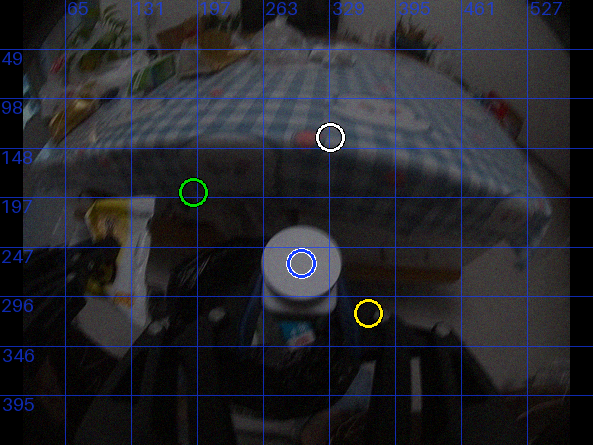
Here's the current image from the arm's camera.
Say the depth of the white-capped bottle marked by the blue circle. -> 9.6 cm
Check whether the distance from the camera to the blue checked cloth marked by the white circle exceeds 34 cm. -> No
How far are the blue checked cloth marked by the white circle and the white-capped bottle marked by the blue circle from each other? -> 11.1 cm
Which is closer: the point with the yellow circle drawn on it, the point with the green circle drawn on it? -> The point with the yellow circle drawn on it
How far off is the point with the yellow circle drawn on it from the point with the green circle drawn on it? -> 22.9 cm
